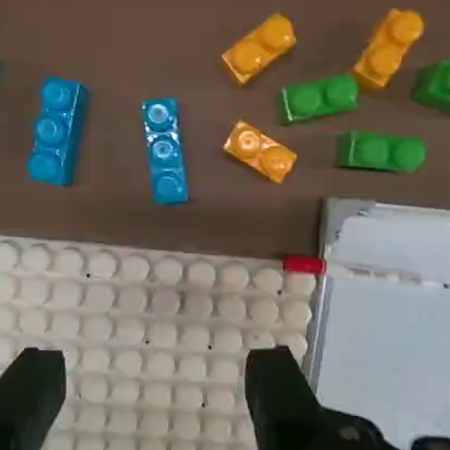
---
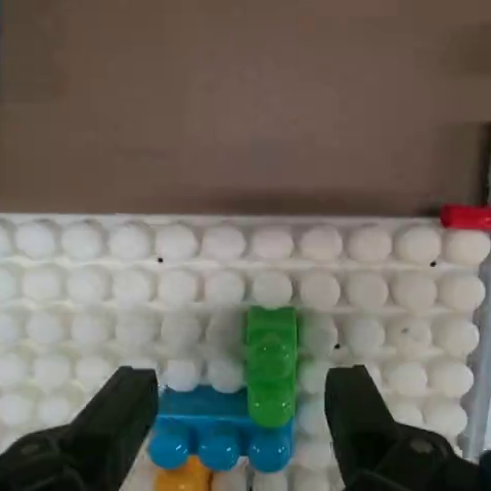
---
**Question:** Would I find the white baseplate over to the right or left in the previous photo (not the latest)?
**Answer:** left

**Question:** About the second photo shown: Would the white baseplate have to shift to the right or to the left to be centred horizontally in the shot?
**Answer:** right

